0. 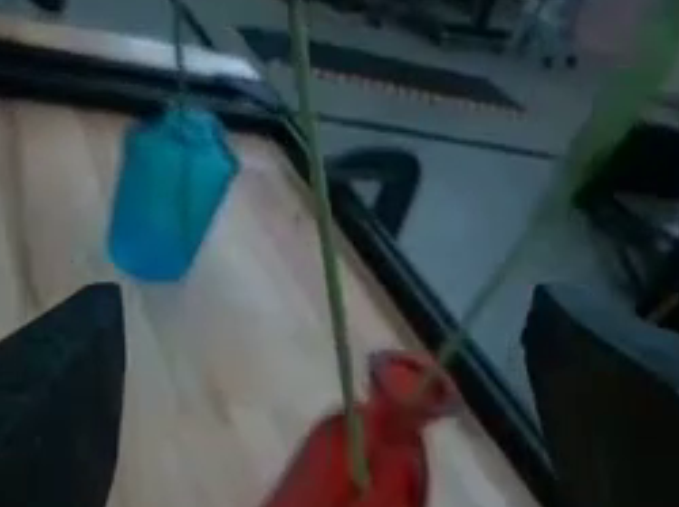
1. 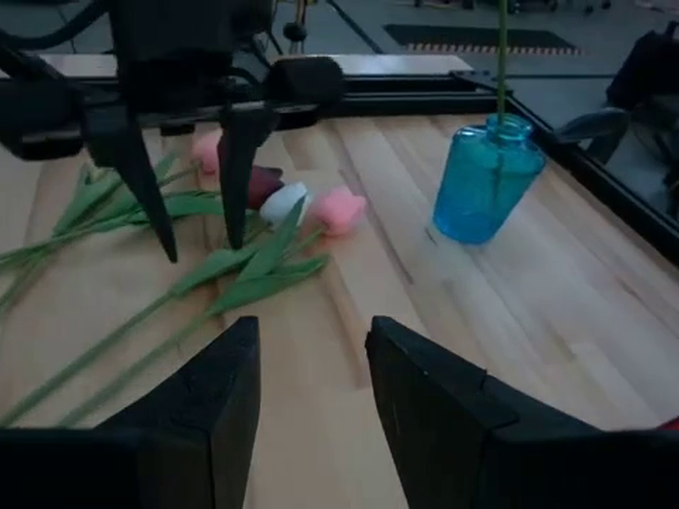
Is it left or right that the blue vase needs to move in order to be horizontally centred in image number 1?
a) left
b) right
a)
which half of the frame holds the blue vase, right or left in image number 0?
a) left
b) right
a)
